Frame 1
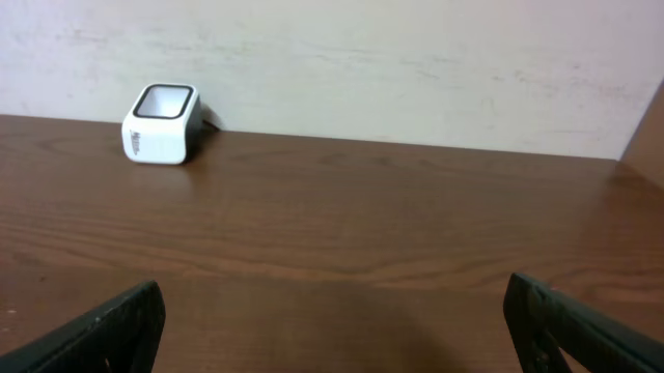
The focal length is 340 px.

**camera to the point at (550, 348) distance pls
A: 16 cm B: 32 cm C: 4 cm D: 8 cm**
D: 8 cm

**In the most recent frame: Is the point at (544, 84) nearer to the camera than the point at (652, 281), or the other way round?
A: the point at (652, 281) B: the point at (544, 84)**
A: the point at (652, 281)

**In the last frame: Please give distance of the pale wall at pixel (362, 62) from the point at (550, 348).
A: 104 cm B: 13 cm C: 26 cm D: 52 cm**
D: 52 cm

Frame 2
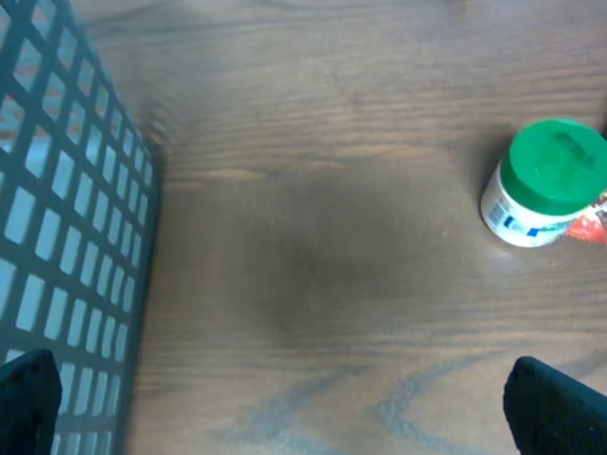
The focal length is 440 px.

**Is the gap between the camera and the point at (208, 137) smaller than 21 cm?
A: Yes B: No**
B: No

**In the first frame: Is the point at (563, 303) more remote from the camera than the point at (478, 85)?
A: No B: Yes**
A: No

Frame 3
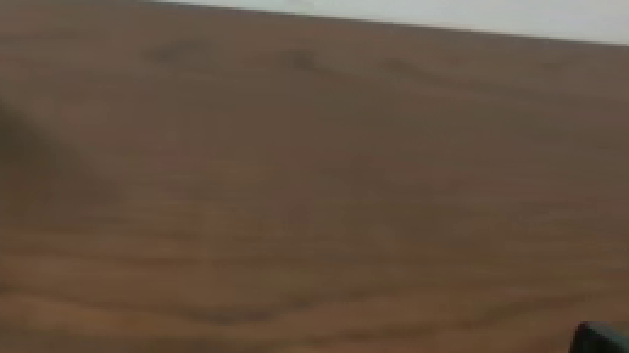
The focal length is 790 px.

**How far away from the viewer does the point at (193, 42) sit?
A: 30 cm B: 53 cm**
B: 53 cm

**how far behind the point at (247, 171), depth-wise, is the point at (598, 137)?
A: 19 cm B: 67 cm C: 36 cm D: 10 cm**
D: 10 cm

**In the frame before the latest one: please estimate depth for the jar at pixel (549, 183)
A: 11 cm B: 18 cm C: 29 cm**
C: 29 cm

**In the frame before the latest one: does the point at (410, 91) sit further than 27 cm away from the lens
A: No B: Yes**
B: Yes

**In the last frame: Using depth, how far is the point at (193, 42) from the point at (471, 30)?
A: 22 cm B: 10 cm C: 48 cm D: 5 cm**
A: 22 cm

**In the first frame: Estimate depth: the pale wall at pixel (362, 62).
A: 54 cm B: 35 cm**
A: 54 cm

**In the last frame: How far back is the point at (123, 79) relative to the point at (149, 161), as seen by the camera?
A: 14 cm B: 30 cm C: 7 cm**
C: 7 cm

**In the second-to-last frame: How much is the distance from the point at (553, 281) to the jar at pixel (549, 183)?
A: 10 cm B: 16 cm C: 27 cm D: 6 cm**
A: 10 cm

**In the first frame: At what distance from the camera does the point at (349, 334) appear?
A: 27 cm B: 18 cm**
A: 27 cm

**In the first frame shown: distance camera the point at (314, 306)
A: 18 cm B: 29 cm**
B: 29 cm

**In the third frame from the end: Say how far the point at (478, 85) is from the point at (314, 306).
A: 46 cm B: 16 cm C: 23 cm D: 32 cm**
A: 46 cm

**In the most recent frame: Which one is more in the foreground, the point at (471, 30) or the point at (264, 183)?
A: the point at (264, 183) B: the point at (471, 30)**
A: the point at (264, 183)

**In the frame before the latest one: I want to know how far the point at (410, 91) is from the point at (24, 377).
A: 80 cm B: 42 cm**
B: 42 cm

